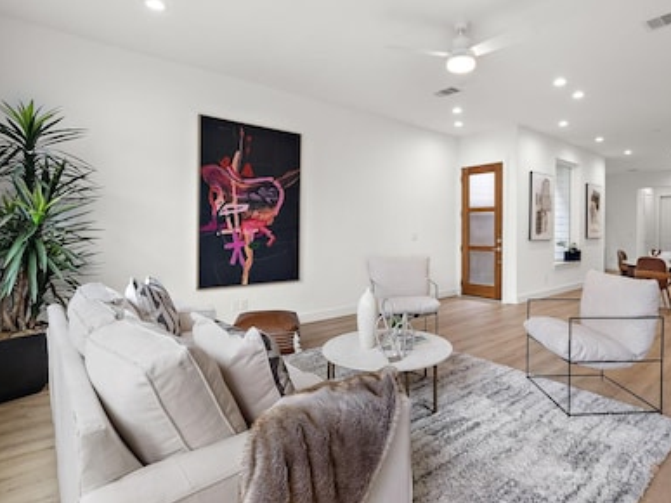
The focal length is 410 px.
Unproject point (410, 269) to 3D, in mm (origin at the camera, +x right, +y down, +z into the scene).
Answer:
(899, 191, 4602)

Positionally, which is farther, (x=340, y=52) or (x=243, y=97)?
(x=243, y=97)

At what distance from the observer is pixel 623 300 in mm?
2600

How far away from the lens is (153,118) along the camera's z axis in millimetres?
4219

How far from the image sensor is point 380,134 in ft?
18.7

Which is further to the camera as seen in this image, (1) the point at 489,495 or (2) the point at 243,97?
(2) the point at 243,97

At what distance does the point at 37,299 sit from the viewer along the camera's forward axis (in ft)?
10.5

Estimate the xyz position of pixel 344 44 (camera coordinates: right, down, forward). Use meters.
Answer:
(0.11, -1.84, 3.52)

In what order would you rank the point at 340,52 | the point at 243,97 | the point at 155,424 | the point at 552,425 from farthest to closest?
the point at 243,97 → the point at 340,52 → the point at 552,425 → the point at 155,424

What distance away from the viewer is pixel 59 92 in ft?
12.6

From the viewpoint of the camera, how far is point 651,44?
297 centimetres

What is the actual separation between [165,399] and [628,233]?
11957 mm

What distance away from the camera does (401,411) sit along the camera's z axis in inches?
57.1

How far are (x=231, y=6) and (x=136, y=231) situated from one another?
2.22 metres

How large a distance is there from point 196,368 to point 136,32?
3.44m

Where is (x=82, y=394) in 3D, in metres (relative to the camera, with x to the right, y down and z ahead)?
(-0.71, 0.41, 1.39)

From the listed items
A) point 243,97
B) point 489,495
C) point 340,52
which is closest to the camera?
point 489,495

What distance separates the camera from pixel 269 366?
1.53 m

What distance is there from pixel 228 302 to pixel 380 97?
2.95 metres

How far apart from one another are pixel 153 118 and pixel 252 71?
1.06 m

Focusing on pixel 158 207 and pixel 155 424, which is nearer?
pixel 155 424

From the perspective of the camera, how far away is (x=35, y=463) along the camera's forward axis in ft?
8.33

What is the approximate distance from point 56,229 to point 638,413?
13.7 ft
